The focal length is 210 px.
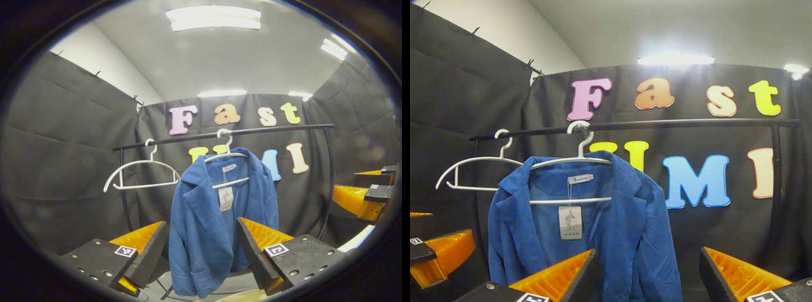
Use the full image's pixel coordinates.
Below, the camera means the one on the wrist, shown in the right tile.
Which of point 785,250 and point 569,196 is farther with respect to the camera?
point 785,250

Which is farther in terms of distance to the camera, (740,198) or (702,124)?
(740,198)

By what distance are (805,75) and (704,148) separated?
864 mm

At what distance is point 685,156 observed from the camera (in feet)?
3.241

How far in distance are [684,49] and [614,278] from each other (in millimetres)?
2844

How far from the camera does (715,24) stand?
1.755 m

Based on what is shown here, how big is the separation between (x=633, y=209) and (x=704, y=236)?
642mm

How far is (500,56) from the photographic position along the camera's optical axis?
108.2 centimetres

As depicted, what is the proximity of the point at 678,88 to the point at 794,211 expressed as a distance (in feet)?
3.345

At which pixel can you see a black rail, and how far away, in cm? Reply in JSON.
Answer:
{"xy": [636, 126], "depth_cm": 40.9}

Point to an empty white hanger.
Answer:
(475, 170)

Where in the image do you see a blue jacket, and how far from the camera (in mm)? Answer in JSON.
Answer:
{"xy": [630, 244], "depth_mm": 418}

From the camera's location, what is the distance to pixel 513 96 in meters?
1.184

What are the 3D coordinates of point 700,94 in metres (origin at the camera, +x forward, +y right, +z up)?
(1.067, 0.503, 0.376)

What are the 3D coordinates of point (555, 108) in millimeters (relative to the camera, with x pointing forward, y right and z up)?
(1242, -355, 300)

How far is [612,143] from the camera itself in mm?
1108

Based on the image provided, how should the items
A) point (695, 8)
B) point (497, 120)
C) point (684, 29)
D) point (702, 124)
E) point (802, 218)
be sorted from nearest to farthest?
1. point (702, 124)
2. point (802, 218)
3. point (497, 120)
4. point (695, 8)
5. point (684, 29)

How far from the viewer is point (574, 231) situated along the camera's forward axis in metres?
0.415

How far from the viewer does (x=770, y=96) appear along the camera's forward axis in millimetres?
919

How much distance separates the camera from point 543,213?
1.320 feet
